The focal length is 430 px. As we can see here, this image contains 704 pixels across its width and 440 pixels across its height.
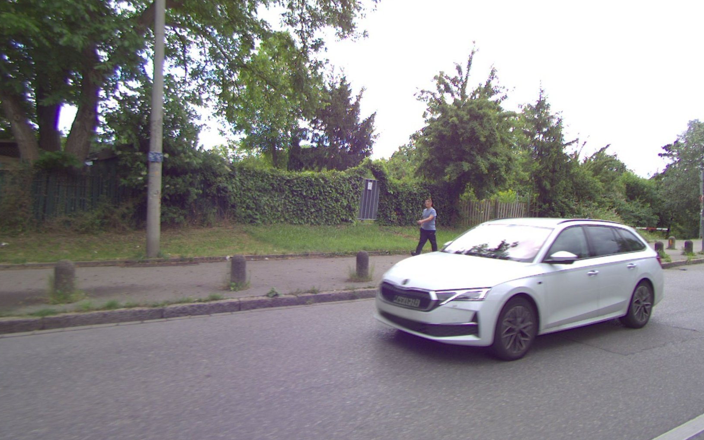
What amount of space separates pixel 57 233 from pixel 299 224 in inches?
296

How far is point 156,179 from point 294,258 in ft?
12.2

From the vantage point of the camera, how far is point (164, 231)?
1221 centimetres

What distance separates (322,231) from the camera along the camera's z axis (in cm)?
1507

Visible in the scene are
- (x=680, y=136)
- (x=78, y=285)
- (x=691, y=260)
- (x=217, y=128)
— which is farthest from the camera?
(x=680, y=136)

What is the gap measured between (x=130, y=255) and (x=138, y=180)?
2753 mm

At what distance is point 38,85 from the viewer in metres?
10.7

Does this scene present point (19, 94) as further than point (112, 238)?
No

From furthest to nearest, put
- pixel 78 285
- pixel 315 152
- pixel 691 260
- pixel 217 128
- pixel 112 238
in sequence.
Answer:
pixel 315 152 → pixel 217 128 → pixel 691 260 → pixel 112 238 → pixel 78 285

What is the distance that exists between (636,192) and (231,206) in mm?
39607

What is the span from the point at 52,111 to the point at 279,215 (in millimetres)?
7473

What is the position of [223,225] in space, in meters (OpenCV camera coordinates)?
(-4.16, 0.17, 13.71)

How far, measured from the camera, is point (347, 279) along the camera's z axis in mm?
8189

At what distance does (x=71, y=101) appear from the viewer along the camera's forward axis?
36.8ft

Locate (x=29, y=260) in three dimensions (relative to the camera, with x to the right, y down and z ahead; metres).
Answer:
(-6.58, 0.79, 8.58)

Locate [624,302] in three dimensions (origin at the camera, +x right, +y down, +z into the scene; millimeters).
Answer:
(3592, 1044, 5704)

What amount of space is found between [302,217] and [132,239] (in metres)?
6.51

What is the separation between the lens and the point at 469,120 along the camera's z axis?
2018 cm

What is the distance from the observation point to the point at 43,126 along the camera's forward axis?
11512 mm

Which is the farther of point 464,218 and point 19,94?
point 464,218

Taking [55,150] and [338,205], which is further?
[338,205]

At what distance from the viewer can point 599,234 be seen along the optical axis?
6.07m

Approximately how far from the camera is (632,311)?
21.8ft
